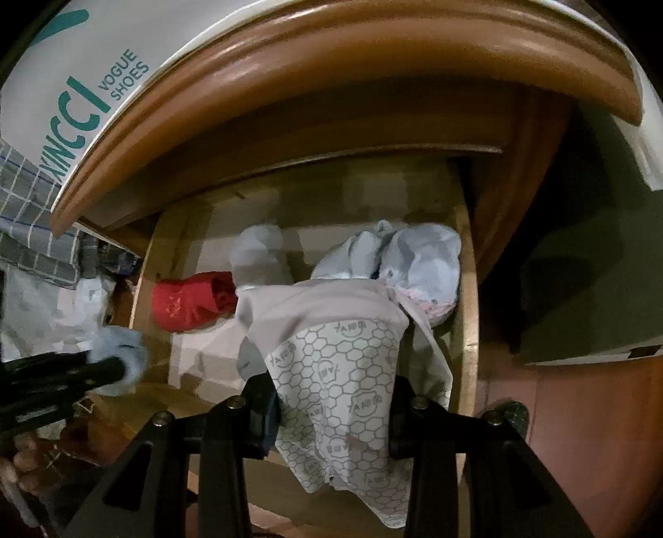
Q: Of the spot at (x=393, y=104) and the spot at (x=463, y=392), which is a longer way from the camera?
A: The spot at (x=463, y=392).
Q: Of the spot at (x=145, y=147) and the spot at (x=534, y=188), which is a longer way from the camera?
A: The spot at (x=534, y=188).
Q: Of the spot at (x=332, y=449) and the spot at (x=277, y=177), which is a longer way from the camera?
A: The spot at (x=277, y=177).
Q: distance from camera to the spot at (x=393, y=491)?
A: 75 mm.
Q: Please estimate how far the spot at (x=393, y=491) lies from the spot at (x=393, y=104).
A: 153 mm.
